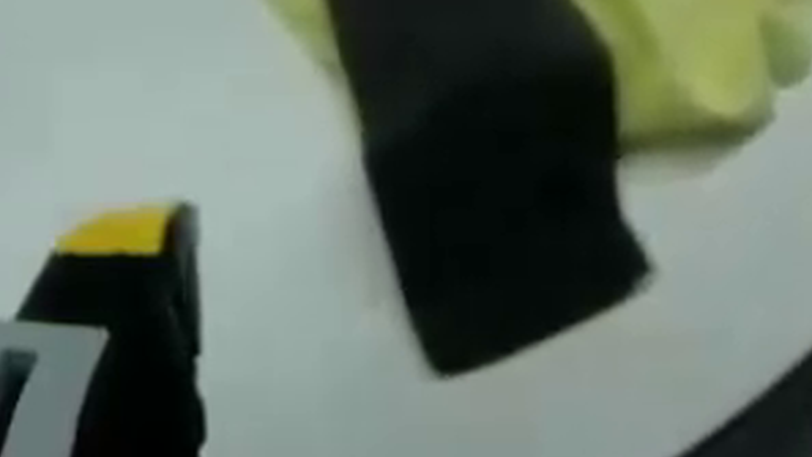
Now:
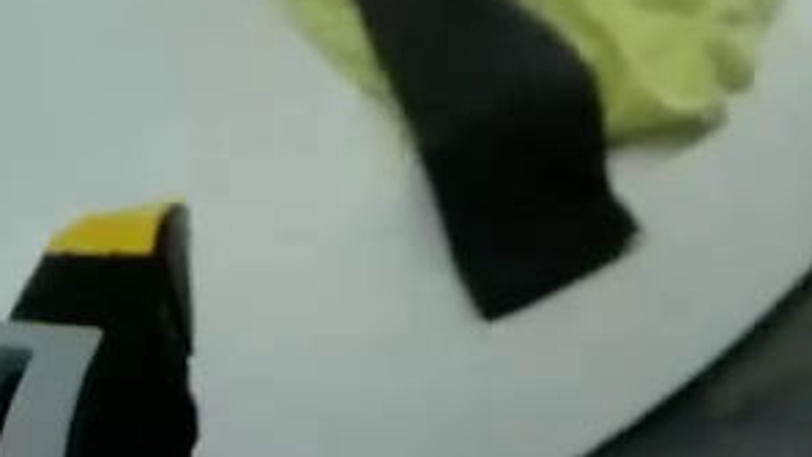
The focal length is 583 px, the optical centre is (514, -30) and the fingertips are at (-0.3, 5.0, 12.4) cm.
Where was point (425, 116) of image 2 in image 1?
[375, 101]
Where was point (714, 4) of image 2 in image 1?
out of view
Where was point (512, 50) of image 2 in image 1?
[500, 15]
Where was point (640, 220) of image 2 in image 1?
[653, 256]
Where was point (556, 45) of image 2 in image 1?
[560, 10]
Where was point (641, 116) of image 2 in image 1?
[666, 113]
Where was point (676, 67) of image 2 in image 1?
[715, 48]
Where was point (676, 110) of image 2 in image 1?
[712, 108]
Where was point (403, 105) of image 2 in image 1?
[353, 84]
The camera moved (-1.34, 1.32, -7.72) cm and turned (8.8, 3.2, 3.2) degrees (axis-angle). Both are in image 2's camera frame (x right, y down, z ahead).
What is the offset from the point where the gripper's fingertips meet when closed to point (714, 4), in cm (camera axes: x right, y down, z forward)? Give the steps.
In image 1: out of view, so can't triangulate
Depth by eye ≈ 35.3 cm
Right of the camera ≈ 12.7 cm
Down from the camera ≈ 2.1 cm
From the fingertips = (right, down, depth) - fingertips = (12.7, 2.1, 35.3) - (-0.3, 5.0, 12.4) = (13.0, -2.9, 22.9) cm
Is that point where the fingertips would close? no
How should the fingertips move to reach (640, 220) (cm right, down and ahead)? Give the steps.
In image 1: (653, 256)
Lens distortion: large, but it has little effect on this depth
Corrected for the turn = (653, 256) rotated by (-8.8, -3.2, -3.2) degrees = (650, 364)
Shift in y = 364 - 220 = 144 px
Pixels from centre = 364 - (-30) = 394 px
Depth = (focal length · move down - pixels from centre · move ahead) / shift = (583 · 1.32 - 394 · (-7.72)) / 144 = (769.56 - (-3041.68)) / 144 = 3811.24 / 144 = 26.5 cm
Right of the camera ≈ 6.3 cm
Down from the camera ≈ 12.4 cm
From the fingertips = (right, down, depth) - fingertips = (6.3, 12.4, 26.5) - (-0.3, 5.0, 12.4) = (6.6, 7.4, 14.1) cm
Is that point where the fingertips would close? no
